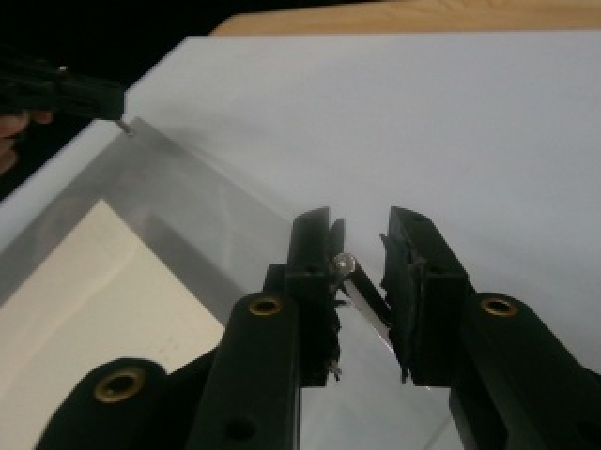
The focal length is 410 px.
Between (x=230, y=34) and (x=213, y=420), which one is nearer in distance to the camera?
(x=213, y=420)

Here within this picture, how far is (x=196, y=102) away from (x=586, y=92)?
35.9 centimetres

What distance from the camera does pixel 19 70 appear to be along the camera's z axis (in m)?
0.292

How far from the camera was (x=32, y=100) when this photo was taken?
0.924 feet

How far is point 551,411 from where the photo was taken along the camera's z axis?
0.159 feet

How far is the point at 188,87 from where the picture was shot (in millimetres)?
484

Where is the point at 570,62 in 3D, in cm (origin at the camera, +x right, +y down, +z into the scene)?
(16.2, -9.8, 23.6)

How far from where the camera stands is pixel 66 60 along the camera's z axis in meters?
0.654

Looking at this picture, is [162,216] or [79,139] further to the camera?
[79,139]

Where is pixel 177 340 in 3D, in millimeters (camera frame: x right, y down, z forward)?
(-71, 67, 237)

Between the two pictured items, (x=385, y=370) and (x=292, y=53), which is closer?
(x=385, y=370)

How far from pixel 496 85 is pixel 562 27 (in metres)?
0.095

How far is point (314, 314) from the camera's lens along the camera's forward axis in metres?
0.080

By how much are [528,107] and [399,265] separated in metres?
0.193

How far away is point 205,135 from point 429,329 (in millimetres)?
348

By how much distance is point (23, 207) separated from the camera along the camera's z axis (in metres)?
0.487

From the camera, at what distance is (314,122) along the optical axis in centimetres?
31.9
